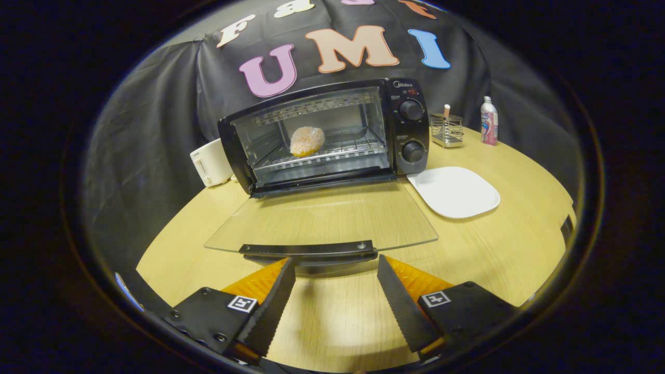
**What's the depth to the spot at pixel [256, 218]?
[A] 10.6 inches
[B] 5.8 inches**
A

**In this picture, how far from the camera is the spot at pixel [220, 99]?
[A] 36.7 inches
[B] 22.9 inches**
B

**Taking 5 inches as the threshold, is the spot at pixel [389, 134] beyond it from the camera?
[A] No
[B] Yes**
B

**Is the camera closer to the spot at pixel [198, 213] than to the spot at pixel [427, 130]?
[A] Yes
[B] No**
B

